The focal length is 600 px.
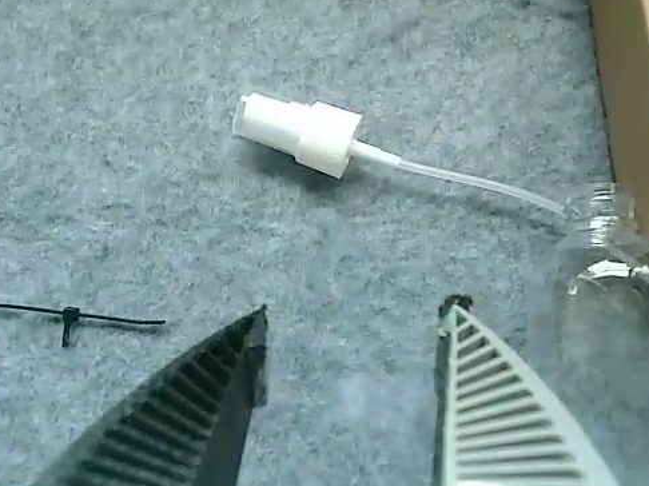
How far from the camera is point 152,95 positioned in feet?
0.76

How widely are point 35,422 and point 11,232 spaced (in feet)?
0.23

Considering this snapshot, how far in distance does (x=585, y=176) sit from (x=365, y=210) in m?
0.07

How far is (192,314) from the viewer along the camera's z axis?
207 millimetres

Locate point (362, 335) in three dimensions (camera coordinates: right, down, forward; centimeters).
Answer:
(1.3, 3.1, 20.1)

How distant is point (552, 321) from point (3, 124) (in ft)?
0.70

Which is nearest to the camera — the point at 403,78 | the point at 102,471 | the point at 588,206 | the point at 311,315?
the point at 102,471

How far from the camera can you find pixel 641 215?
7.33 inches

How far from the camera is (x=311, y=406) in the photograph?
19.6cm

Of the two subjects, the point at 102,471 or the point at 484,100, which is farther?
the point at 484,100

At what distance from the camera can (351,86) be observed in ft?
0.74

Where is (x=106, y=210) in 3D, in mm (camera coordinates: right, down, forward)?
(-81, -12, 219)

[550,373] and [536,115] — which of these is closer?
[550,373]

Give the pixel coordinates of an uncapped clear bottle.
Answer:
(618, 285)

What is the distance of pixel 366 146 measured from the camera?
204 millimetres

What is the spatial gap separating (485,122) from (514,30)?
0.125ft

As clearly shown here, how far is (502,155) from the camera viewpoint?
0.702ft

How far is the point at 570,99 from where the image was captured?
217 mm
